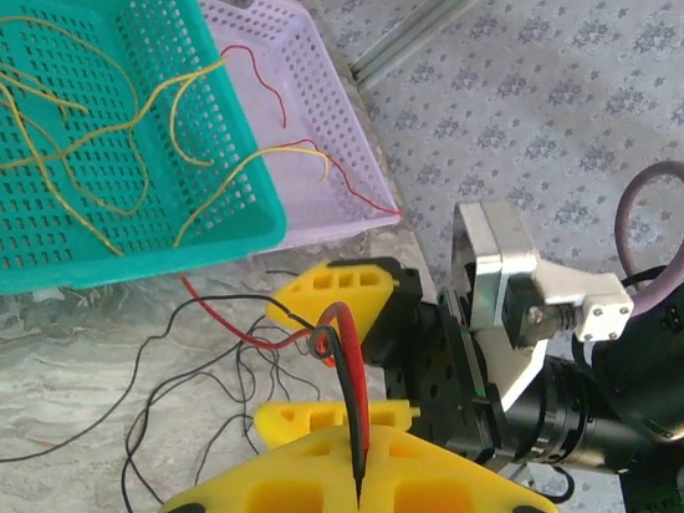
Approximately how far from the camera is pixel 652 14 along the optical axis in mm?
671

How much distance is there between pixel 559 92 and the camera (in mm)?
753

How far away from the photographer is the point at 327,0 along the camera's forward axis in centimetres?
77.0

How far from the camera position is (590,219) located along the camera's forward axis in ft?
2.393

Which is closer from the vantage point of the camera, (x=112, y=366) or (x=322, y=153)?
(x=112, y=366)

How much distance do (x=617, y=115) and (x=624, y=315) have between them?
65.1 centimetres

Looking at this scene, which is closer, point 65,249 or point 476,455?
point 476,455

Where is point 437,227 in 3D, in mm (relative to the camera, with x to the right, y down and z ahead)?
(174, -53, 894)

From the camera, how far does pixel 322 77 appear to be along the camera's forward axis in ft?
2.256

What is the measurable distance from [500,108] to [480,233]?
70.3 cm

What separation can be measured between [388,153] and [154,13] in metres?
0.539

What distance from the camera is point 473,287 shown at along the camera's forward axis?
0.606ft

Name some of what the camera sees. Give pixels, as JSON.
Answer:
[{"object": "black cable", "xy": [342, 376]}]

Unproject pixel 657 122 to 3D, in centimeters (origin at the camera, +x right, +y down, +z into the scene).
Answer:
(44.0, -18.6, 67.1)

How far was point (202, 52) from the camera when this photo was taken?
468 millimetres

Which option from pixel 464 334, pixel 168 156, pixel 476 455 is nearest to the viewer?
pixel 476 455

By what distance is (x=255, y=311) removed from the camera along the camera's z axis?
1.699 feet

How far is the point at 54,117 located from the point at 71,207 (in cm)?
9.7
